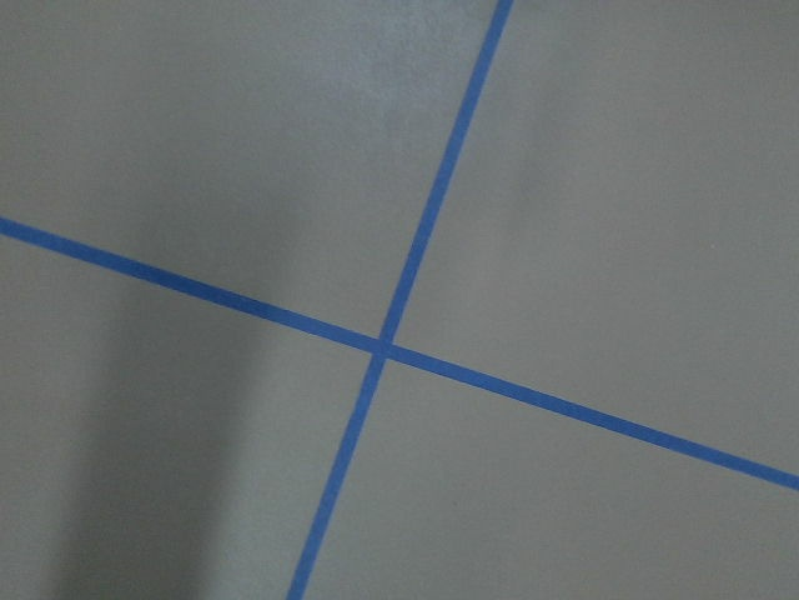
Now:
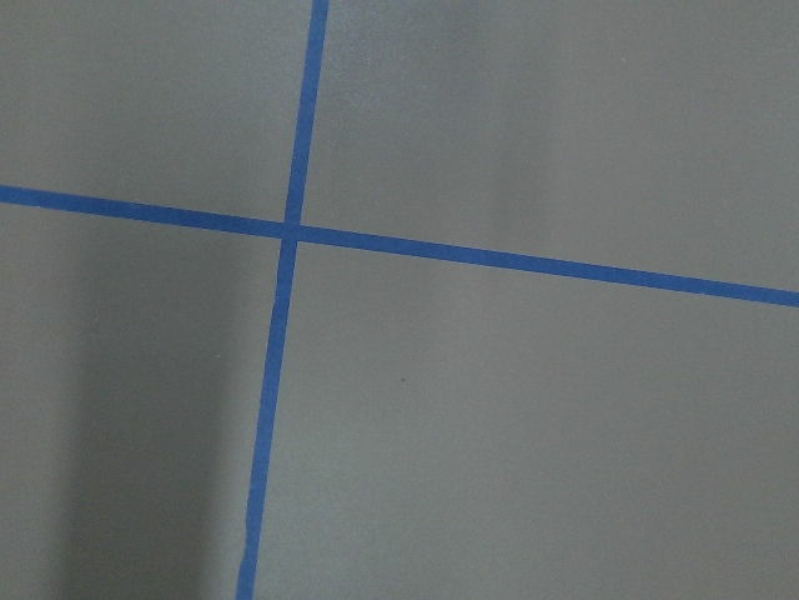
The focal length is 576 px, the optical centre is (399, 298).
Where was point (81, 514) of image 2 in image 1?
[135, 580]
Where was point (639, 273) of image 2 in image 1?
[688, 443]
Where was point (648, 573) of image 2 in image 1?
out of view
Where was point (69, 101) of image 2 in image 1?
[207, 193]
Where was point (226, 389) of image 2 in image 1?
[293, 485]
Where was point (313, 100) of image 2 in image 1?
[427, 233]
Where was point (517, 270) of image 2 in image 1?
[579, 421]
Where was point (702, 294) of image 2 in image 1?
[740, 472]
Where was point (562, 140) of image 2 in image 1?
[642, 309]
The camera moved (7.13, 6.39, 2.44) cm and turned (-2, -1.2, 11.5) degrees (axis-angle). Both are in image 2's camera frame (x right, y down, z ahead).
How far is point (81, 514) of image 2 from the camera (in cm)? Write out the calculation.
In image 1: (135, 580)
Lens distortion: small
Without the rotation = (135, 580) rotated by (2, 1.2, -11.5) degrees = (212, 598)
Disparity in x = 212 - 81 = 131 px
Pixels from centre = 212 - 399 = -187 px
Depth = (focal length * move right - pixels from centre * move ahead) / disparity = (576 * 7.13 - (-187) * 2.44) / 131 = (4106.88 - (-456.28)) / 131 = 4563.16 / 131 = 34.8 cm
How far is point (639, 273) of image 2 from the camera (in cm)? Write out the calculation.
In image 1: (688, 443)
Lens distortion: small
Without the rotation = (688, 443) rotated by (2, 1.2, -11.5) degrees = (723, 362)
Disparity in y = 362 - 273 = 89 px
Pixels from centre = 362 - 298 = 64 px
Depth = (focal length * move down - pixels from centre * move ahead) / disparity = (576 * 6.39 - 64 * 2.44) / 89 = (3680.64 - 156.16) / 89 = 3524.48 / 89 = 39.6 cm
